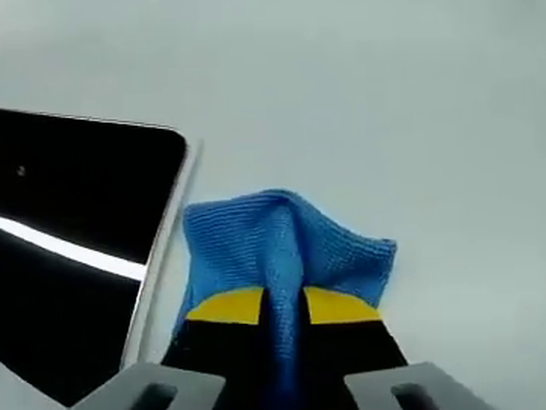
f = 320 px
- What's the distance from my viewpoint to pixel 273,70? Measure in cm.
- 20.2 cm from the camera.
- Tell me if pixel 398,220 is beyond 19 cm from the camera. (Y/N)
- N
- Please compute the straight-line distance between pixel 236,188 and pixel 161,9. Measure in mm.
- 222 mm
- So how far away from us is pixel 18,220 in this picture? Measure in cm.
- 13.9 cm or so.
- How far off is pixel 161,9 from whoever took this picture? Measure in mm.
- Depth: 253 mm.
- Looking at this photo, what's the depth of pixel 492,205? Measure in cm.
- The camera is 15.4 cm from pixel 492,205.
